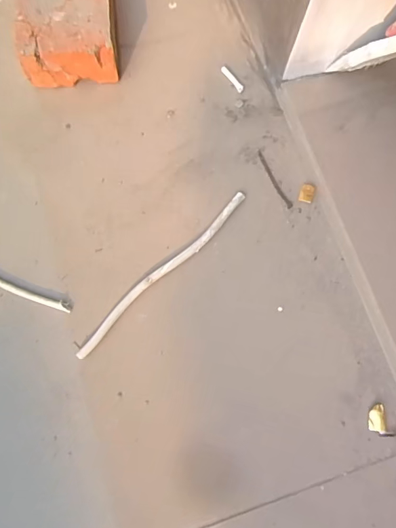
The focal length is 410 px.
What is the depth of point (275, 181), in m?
0.451
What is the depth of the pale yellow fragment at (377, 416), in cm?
38.9
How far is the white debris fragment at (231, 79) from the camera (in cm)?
48.5
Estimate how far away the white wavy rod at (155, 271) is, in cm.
41.9
